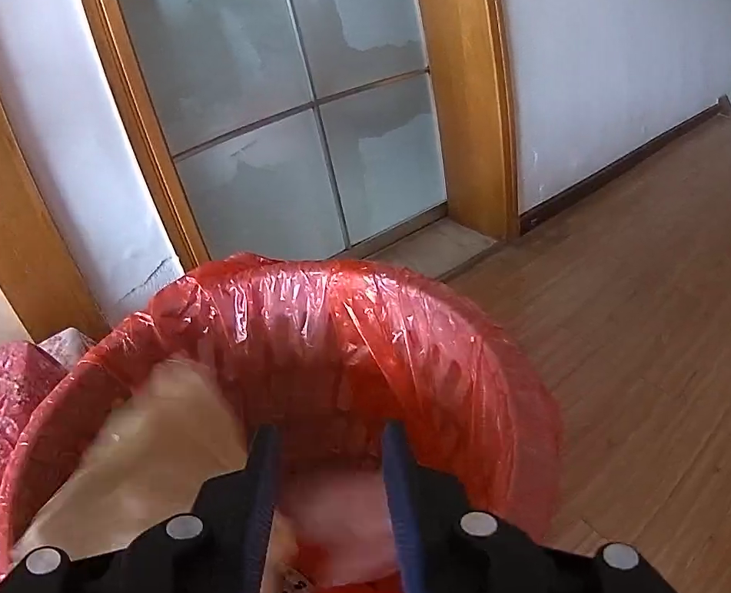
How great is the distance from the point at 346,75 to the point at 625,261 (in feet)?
3.420

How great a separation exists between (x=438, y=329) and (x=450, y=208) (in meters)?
1.509

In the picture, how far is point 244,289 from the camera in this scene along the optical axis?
0.311m

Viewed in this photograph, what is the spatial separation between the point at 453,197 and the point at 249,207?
0.739m

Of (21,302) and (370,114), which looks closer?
(21,302)

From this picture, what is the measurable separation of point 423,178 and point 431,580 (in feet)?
5.397

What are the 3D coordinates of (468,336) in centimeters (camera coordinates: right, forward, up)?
(5.1, 23.2, -1.9)

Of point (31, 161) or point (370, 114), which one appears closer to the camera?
point (31, 161)

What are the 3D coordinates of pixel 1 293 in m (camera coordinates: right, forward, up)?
(-0.706, 0.728, 0.015)

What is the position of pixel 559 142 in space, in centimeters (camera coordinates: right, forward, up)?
(69.0, 151.7, 54.5)

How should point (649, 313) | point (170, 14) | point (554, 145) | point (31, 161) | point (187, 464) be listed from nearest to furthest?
point (187, 464) < point (31, 161) < point (170, 14) < point (649, 313) < point (554, 145)

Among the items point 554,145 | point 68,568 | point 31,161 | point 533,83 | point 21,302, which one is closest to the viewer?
point 68,568

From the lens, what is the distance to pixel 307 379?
0.342 metres

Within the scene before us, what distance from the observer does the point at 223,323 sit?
311 millimetres

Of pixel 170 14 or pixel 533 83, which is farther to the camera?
pixel 533 83

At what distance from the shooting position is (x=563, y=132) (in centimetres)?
150.4

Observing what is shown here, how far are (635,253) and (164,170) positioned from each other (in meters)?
1.404

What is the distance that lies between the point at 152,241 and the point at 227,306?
2.250 feet

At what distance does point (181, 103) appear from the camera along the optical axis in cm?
108.1

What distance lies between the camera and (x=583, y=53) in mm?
1409

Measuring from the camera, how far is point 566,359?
43.58 inches

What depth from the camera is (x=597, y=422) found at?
0.941m

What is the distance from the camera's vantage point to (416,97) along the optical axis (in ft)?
4.817
